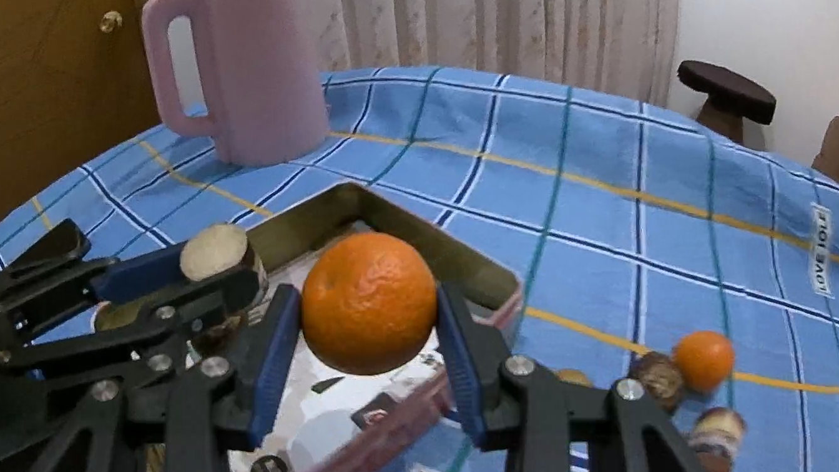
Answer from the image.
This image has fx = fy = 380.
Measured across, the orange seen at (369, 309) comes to 40 millimeters.
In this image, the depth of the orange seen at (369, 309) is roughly 101 millimeters.
